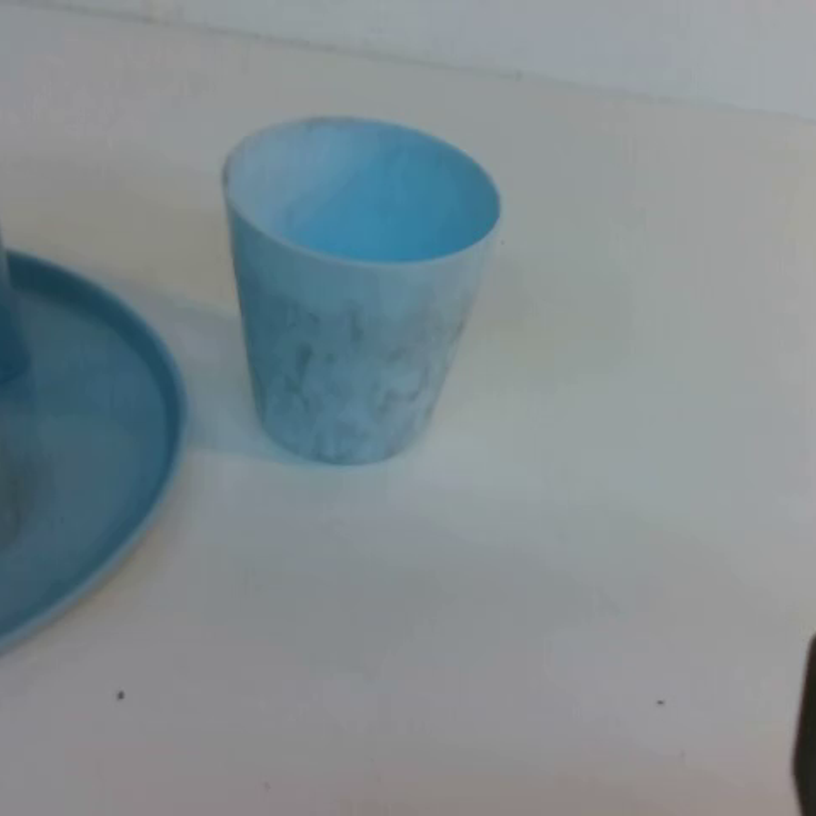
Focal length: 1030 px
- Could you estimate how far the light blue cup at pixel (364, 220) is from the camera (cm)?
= 32.7
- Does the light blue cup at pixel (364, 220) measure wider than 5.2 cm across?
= yep
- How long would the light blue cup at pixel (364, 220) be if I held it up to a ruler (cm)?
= 10.2
